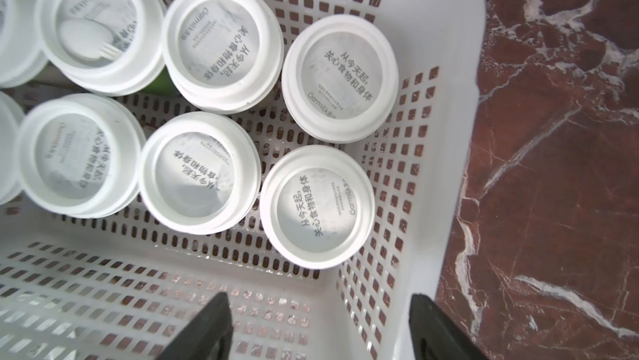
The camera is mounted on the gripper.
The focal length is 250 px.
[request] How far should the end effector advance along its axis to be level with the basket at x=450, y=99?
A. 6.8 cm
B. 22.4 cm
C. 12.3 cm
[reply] A
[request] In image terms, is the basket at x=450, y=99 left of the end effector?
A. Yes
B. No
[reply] B
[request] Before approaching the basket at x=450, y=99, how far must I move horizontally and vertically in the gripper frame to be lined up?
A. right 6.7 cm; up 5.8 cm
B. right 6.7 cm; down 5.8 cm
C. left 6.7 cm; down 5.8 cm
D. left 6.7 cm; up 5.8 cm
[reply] A
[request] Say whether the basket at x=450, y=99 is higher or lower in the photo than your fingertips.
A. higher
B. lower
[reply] A
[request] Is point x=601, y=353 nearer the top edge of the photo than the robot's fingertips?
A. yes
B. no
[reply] B
